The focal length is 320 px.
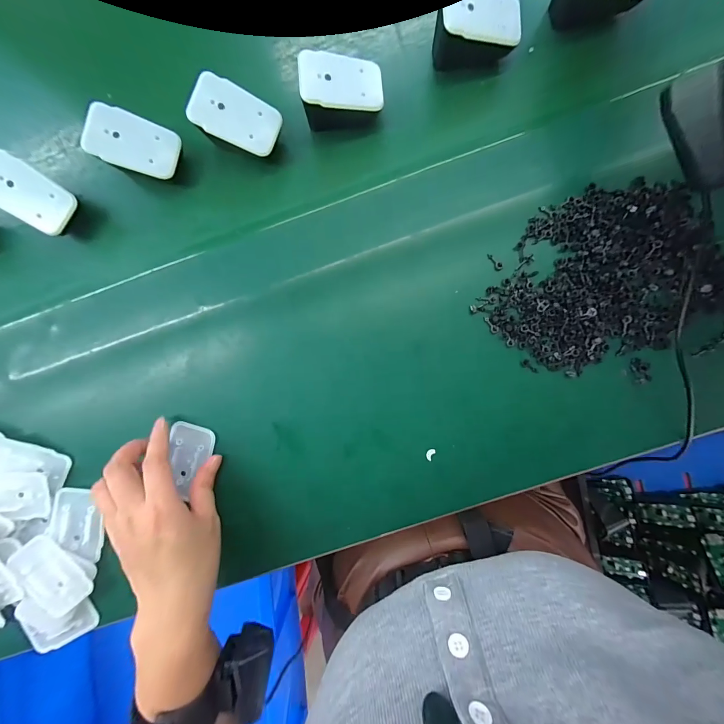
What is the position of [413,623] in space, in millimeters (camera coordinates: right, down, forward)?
(34, 172, 213)

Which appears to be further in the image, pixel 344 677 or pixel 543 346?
pixel 543 346

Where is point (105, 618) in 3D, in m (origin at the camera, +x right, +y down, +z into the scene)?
(-0.244, 0.243, 0.308)

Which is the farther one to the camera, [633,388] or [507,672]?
[633,388]

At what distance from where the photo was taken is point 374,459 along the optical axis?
0.29m

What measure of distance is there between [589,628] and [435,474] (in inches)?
5.33

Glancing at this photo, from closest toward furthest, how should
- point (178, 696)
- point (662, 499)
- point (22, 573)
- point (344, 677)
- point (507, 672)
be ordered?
point (507, 672)
point (344, 677)
point (178, 696)
point (22, 573)
point (662, 499)

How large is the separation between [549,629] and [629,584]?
16.37 inches

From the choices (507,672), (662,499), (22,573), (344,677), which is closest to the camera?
(507,672)

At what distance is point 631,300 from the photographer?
0.910 ft

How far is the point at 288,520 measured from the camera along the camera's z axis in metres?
0.29

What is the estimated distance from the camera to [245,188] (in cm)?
29.9

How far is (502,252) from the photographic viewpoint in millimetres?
285

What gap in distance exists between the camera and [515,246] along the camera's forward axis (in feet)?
0.93

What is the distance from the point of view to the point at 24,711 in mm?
433

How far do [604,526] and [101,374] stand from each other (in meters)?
0.61

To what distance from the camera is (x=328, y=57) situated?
0.26 metres

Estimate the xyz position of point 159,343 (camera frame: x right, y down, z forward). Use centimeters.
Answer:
(-18.5, -1.7, 29.6)

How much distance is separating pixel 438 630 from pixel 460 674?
0.02 meters

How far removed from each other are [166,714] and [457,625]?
8.24 inches

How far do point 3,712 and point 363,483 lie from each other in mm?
585

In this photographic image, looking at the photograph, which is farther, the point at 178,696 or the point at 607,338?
the point at 607,338

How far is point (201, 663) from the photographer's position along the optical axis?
0.774 feet
